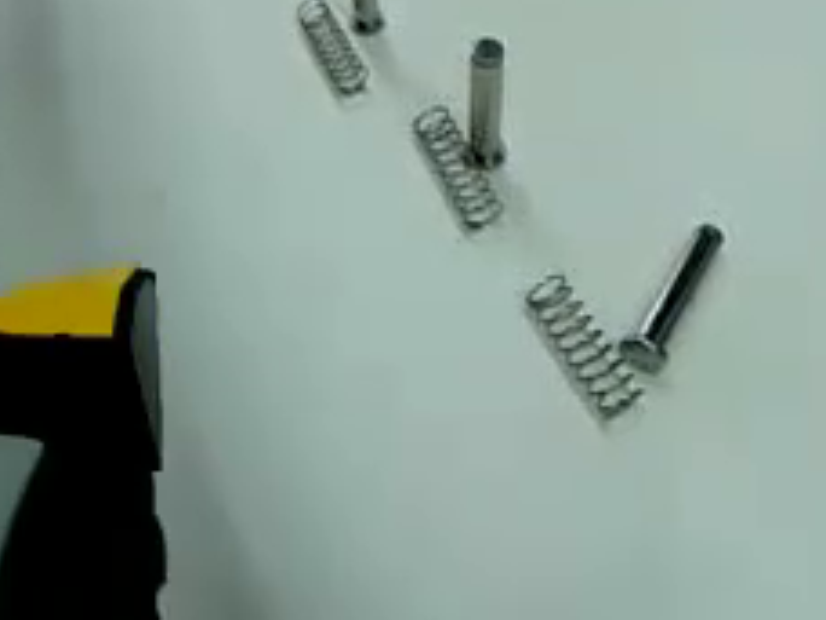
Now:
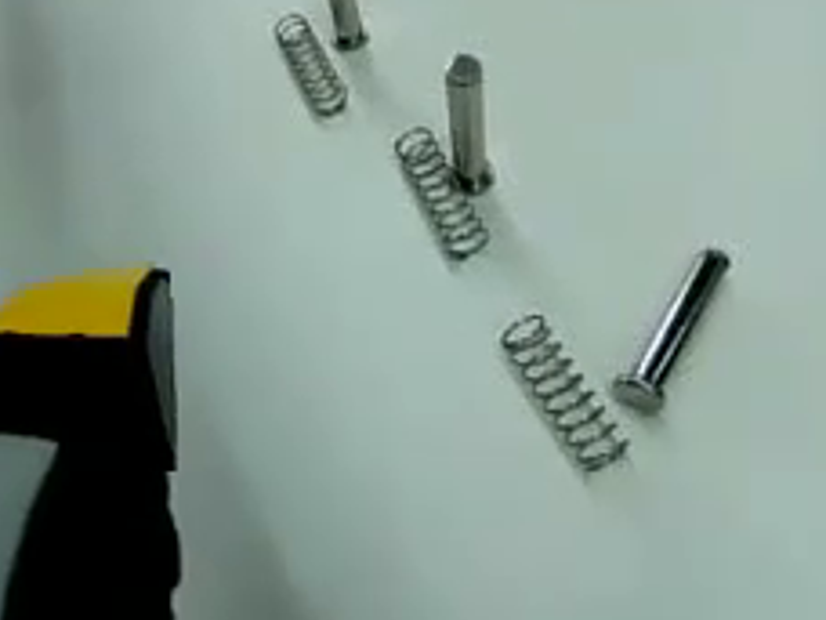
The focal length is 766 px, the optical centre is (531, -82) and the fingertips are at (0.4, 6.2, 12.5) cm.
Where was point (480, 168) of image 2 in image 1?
[494, 146]
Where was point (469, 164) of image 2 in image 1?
[485, 142]
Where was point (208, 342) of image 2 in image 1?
[230, 307]
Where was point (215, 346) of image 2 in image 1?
[235, 313]
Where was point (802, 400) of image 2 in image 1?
[792, 365]
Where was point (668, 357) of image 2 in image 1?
[667, 322]
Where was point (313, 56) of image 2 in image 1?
[334, 37]
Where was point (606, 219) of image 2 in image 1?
[615, 192]
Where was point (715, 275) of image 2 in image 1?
[709, 249]
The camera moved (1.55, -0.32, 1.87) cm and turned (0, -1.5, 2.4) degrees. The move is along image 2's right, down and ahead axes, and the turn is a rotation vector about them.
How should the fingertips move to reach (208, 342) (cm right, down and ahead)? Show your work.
Same point in image 1: (230, 307)
Lens distortion: too large to triangulate
Estimated depth ≈ 20.2 cm
Right of the camera ≈ -10.3 cm
Down from the camera ≈ 13.6 cm
From the fingertips = (right, down, depth) - fingertips = (-10.3, 13.6, 20.2) - (0.4, 6.2, 12.5) = (-10.7, 7.4, 7.7) cm
Between the fingers? no
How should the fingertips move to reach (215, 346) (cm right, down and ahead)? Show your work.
Same point in image 1: (235, 313)
Lens distortion: too large to triangulate
Estimated depth ≈ 20.0 cm
Right of the camera ≈ -10.0 cm
Down from the camera ≈ 13.5 cm
From the fingertips = (right, down, depth) - fingertips = (-10.0, 13.5, 20.0) - (0.4, 6.2, 12.5) = (-10.4, 7.3, 7.5) cm
Between the fingers? no
